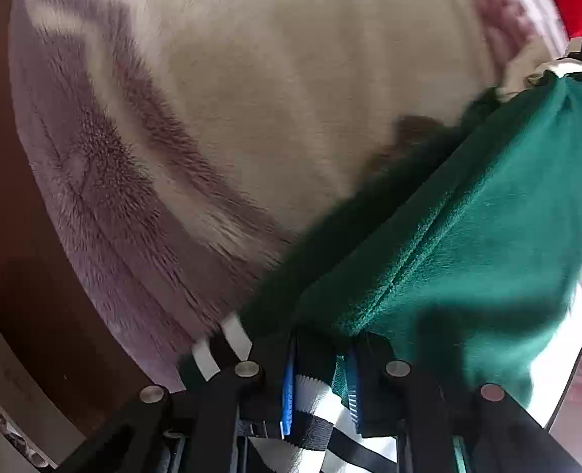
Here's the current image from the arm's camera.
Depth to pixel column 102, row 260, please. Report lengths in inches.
About 5.6 inches.
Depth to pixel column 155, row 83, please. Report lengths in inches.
About 5.3 inches.
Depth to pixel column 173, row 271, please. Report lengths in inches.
About 5.9 inches.
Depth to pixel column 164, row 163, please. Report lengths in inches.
About 5.6 inches.
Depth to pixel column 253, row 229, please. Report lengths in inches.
About 6.2 inches.
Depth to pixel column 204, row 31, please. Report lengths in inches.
About 5.6 inches.
